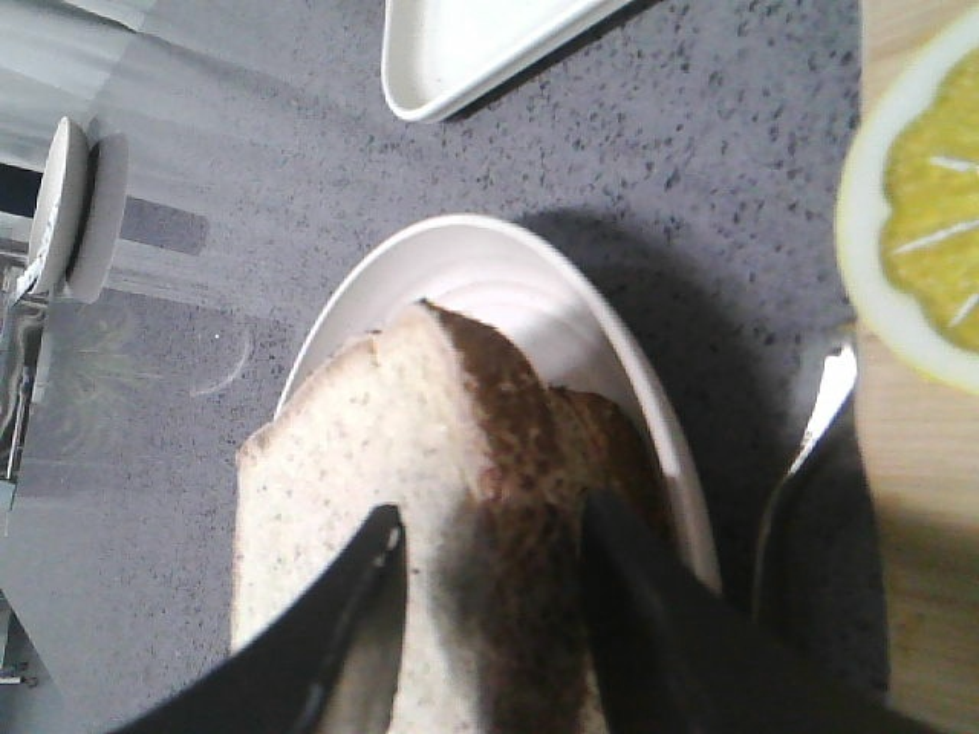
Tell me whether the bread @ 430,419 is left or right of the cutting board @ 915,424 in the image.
Left

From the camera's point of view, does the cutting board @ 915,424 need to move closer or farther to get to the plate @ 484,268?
Farther

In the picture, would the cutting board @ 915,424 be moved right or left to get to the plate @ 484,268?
Left

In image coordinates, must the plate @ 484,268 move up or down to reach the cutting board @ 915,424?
Down

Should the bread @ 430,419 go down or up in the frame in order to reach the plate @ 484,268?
Up

